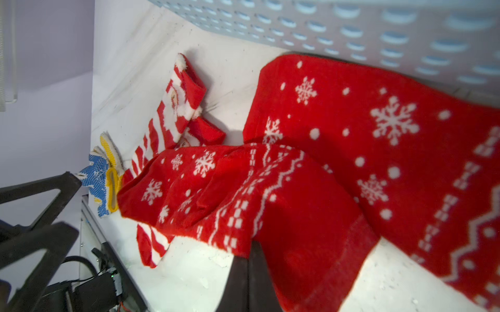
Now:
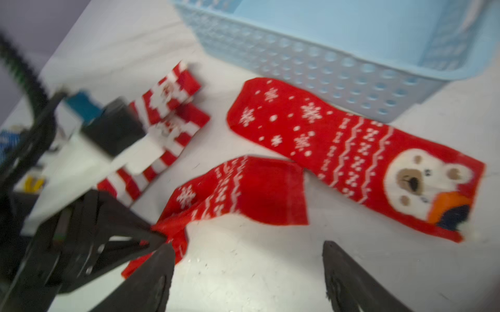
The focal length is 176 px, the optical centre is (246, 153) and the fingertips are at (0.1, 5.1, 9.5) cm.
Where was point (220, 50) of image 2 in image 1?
[213, 25]
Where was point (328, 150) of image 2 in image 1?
[439, 207]
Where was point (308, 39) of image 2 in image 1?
out of view
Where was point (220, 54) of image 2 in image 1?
[216, 29]
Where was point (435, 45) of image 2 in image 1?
out of view
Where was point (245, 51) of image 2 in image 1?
[244, 23]
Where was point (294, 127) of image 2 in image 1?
[355, 159]
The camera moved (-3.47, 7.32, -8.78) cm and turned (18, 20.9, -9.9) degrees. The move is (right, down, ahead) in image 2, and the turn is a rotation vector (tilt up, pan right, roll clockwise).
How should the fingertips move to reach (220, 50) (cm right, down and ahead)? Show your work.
Match in image 1: (213, 25)
Lens distortion: small
Corrected for the turn = (213, 25) rotated by (-18, -20.9, 9.9) degrees = (169, 78)
Parallax in x = 169 - 220 = -51 px
Pixels from centre = 169 - 246 = -77 px
Depth = (focal length * move right - pixels from centre * move ahead) / parallax = (176 * (-3.47) - (-77) * (-8.78)) / (-51) = (-610.72 - 676.06) / (-51) = -1286.78 / (-51) = 25.2 cm
Right of the camera ≈ -3.7 cm
Down from the camera ≈ -13.8 cm
Offset = (right, down, depth) - fingertips = (-3.7, -13.8, 25.2) - (0.1, 5.1, 9.5) = (-3.8, -18.9, 15.7) cm
Is that point where the fingertips would close? no
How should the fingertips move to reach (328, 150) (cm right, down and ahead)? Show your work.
Match in image 1: (439, 207)
Lens distortion: small
Corrected for the turn = (439, 207) rotated by (-18, -20.9, 9.9) degrees = (339, 277)
Parallax in y = 277 - 150 = 127 px
Pixels from centre = 277 - 153 = 124 px
Depth = (focal length * move down - pixels from centre * move ahead) / parallax = (176 * 7.32 - 124 * (-8.78)) / 127 = (1288.32 - (-1088.72)) / 127 = 2377.04 / 127 = 18.7 cm
Right of the camera = (x - centre x) * depth / focal length = (328 - 246) * 18.7 / 176 = 8.7 cm
Down from the camera = (y - centre y) * depth / focal length = (150 - 153) * 18.7 / 176 = -0.3 cm
Offset = (right, down, depth) - fingertips = (8.7, -0.3, 18.7) - (0.1, 5.1, 9.5) = (8.6, -5.4, 9.2) cm
Is that point where the fingertips would close? no
